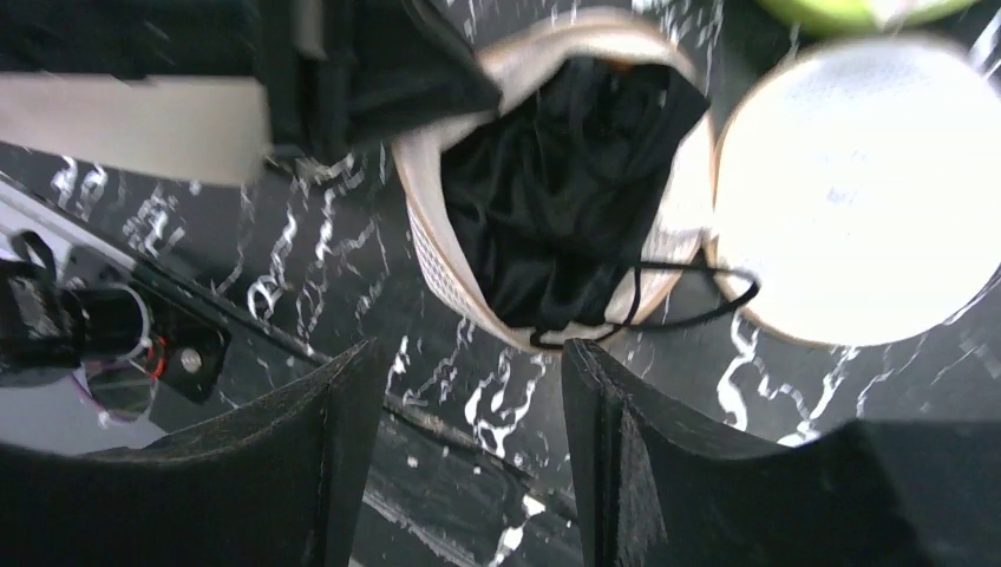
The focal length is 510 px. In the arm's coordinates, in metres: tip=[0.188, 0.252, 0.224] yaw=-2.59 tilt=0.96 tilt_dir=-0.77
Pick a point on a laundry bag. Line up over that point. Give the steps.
Laundry bag: at (599, 32)
Where the gripper would land: (546, 333)
Gap right in the picture: about 0.028 m
Gap up in the picture: about 0.131 m
Picture right, in the arm's axes = (cos(yaw), sin(yaw)) = (cos(-2.59), sin(-2.59)) = (-0.852, -0.524)
Picture up, in the arm's axes = (-sin(yaw), cos(yaw)) = (0.524, -0.852)
Move = gap right * picture right + gap up * picture up = 0.028 * (-0.852, -0.524) + 0.131 * (0.524, -0.852) = (0.045, -0.126) m
New position = tip + move = (0.188, 0.252) + (0.045, -0.126) = (0.233, 0.126) m
Distance to move = sqrt(0.045^2 + (-0.126)^2) = 0.134 m
Already lined up (within 0.02 m)? 0.134 >= 0.02, so no
